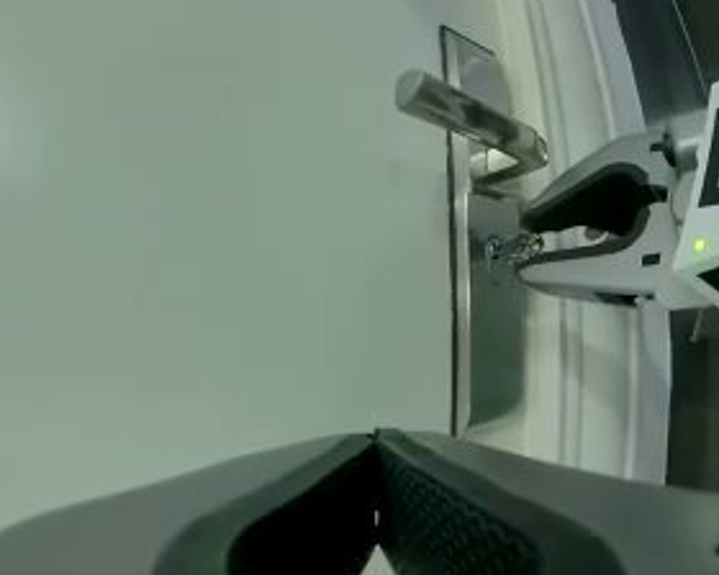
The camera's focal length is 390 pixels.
Which is further into the scene, the spot at <535, 391> or the handle seen at <466, 119>?
=> spot at <535, 391>
Which is further into the scene, the spot at <555, 188> or the spot at <589, 255>?
=> spot at <555, 188>
Which is further into the scene, the spot at <555, 44> or the spot at <152, 165>?
=> spot at <555, 44>
Between the handle seen at <466, 119> and the spot at <589, 255>, how far is it in mm?
=> 103
In this picture, how far from the camera is the spot at <216, 460> in mm?
=> 186
